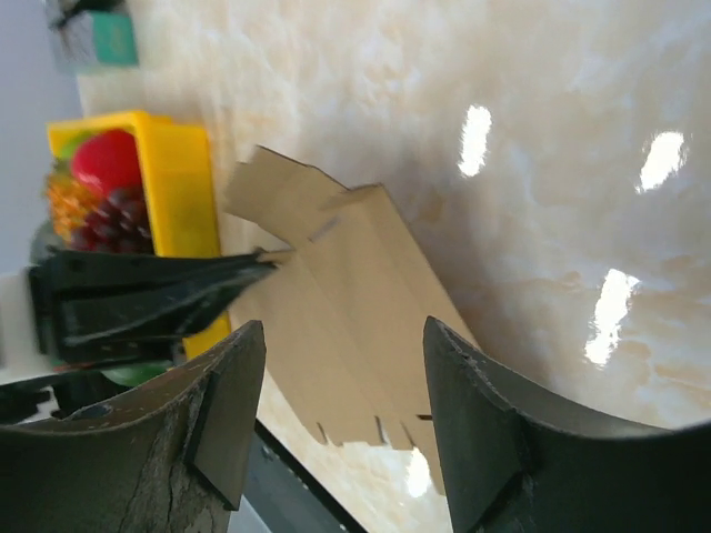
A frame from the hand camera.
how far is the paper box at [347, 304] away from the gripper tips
12 centimetres
